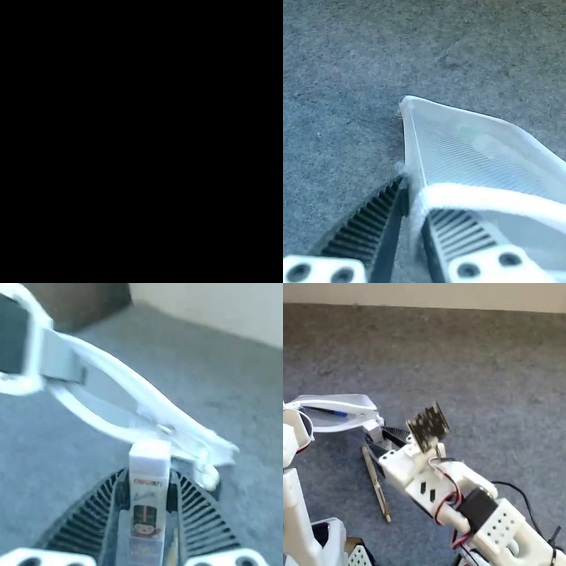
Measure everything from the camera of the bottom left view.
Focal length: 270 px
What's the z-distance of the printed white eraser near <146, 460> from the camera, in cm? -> approximately 11.3cm
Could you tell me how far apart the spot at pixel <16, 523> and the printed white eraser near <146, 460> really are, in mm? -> approximately 275mm
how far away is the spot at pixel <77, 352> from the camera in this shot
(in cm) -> approximately 17.0cm
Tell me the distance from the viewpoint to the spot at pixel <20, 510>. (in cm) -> approximately 33.4cm
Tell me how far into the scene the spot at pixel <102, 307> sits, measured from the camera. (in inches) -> approximately 28.0in
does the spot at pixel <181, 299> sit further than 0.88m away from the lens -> no
